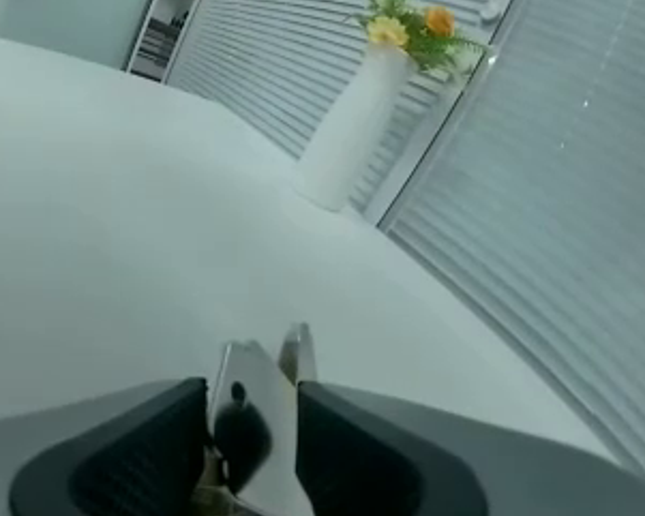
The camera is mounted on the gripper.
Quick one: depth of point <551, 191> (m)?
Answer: 0.402 m.
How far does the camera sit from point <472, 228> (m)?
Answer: 0.465 m.
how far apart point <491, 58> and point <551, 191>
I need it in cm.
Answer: 21.6 cm.
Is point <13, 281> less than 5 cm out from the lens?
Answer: No.
